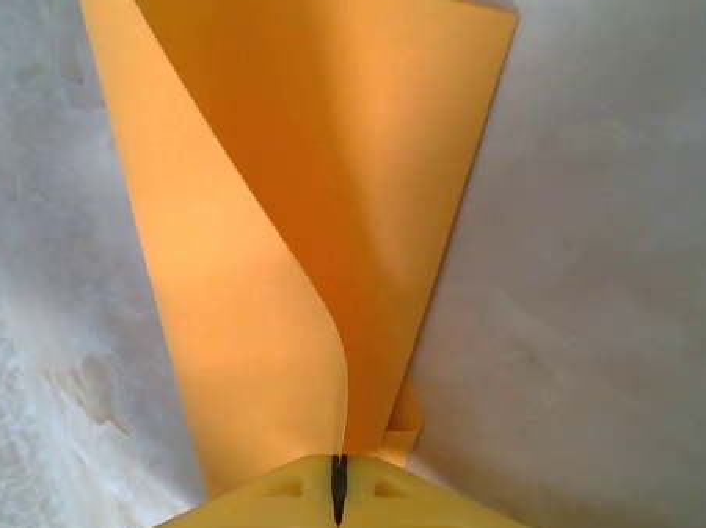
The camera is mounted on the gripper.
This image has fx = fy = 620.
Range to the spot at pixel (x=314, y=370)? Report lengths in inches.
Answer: It's roughly 4 inches from the lens.
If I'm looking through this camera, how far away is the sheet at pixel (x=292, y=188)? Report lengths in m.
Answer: Depth: 0.09 meters.
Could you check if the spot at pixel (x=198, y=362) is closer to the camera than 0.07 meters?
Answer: no
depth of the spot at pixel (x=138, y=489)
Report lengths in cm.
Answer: Looks like 21 centimeters.
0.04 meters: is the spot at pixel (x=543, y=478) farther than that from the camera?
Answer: yes
